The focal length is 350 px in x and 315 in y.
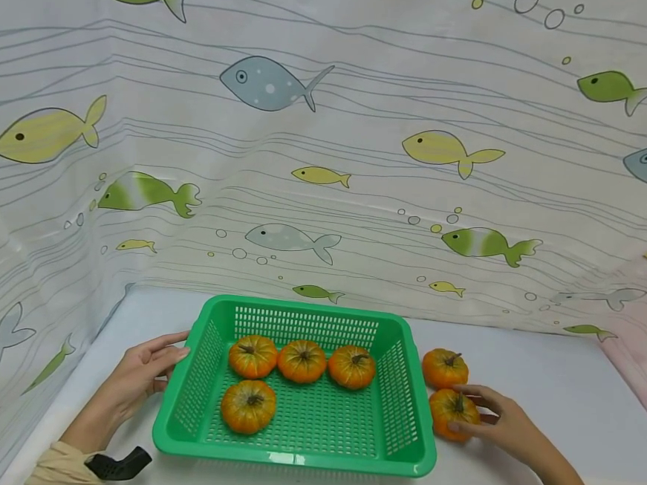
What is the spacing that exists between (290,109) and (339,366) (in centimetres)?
44.1

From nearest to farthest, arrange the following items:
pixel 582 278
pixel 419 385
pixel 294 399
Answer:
pixel 419 385 → pixel 294 399 → pixel 582 278

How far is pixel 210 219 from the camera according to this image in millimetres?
584

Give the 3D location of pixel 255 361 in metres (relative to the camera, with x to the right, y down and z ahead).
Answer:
(-0.107, 0.209, 0.541)

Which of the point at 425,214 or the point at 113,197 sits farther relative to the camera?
the point at 425,214

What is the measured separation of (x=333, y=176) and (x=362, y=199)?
0.07 metres

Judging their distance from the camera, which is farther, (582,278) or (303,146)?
(582,278)

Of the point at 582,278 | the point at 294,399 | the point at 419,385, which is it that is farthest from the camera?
the point at 582,278

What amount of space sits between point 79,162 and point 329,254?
0.40 m

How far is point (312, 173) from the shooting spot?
538mm

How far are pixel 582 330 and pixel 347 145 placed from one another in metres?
0.69

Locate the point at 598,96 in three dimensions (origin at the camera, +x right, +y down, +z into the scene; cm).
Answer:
(35.6, -21.1, 47.1)

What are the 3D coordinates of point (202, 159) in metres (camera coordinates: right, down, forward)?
(-0.177, -0.134, 0.506)

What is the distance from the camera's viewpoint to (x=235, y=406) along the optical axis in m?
0.48

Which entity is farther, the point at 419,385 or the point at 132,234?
the point at 132,234

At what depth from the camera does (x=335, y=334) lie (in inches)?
24.32

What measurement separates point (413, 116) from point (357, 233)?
222 millimetres

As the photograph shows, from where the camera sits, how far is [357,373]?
55.6cm

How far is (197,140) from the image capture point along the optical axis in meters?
0.49

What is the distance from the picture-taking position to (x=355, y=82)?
1.505 feet

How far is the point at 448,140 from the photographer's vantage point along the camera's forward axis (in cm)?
51.3

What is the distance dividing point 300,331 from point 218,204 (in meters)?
0.28

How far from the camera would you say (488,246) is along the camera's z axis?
62.4cm
